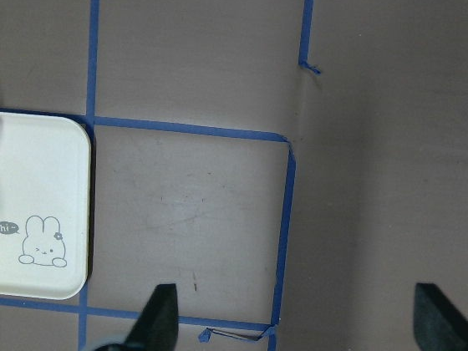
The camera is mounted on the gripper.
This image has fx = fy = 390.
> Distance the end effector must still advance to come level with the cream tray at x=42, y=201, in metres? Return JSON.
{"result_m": 0.304}
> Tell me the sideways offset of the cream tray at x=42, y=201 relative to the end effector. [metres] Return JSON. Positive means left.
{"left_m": 0.287}
